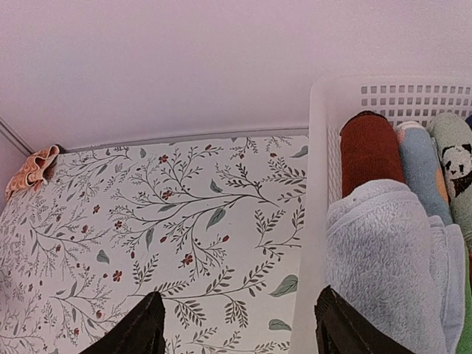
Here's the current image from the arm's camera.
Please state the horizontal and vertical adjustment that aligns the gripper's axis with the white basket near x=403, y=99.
172mm right, then 68mm up
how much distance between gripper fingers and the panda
211mm
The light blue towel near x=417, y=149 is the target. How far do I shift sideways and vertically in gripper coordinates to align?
168mm right, then 27mm up
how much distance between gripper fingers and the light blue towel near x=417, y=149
209mm
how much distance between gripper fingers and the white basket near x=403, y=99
246mm
